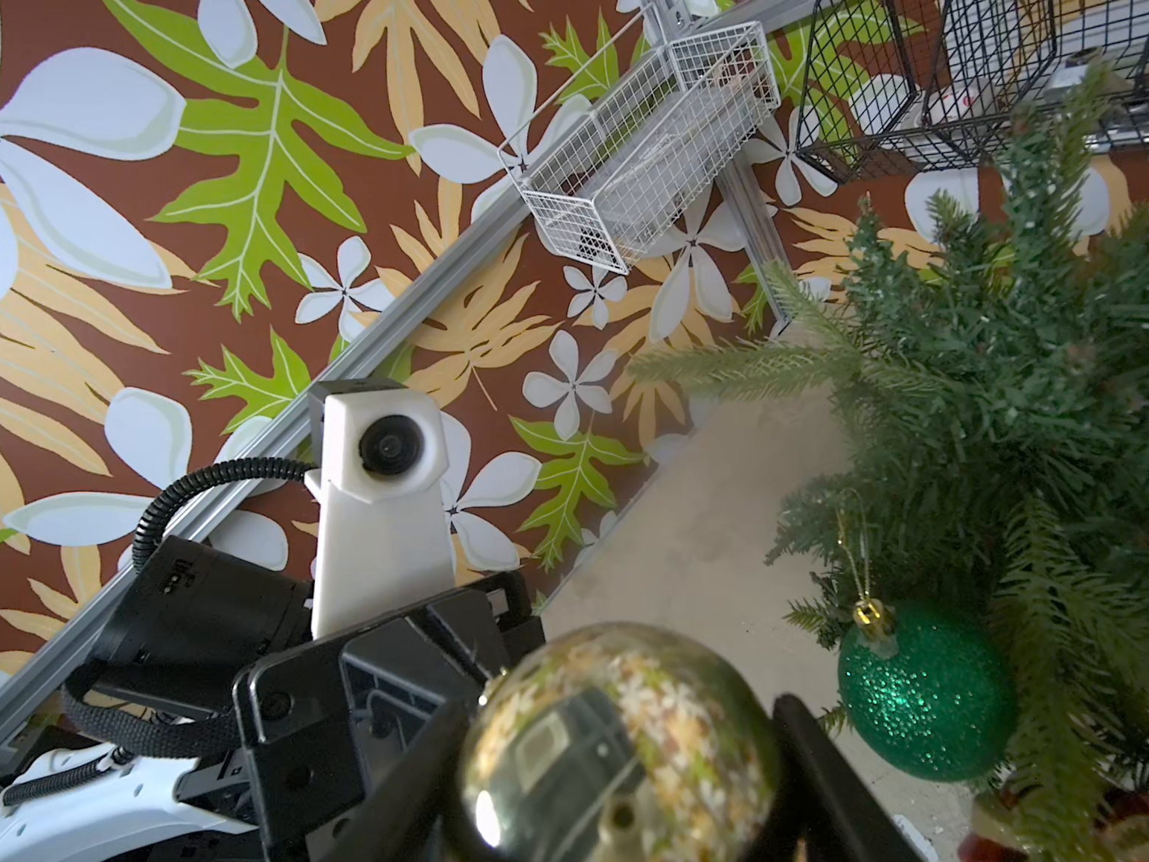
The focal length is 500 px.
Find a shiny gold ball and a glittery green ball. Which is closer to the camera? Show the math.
Shiny gold ball: at (623, 770), depth ≈ 6.5 cm
Glittery green ball: at (930, 702), depth ≈ 16.7 cm
Comparison: 6.5 < 16.7
Answer: shiny gold ball
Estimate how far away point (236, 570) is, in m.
0.210
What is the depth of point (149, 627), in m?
0.187
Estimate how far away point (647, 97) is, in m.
0.624
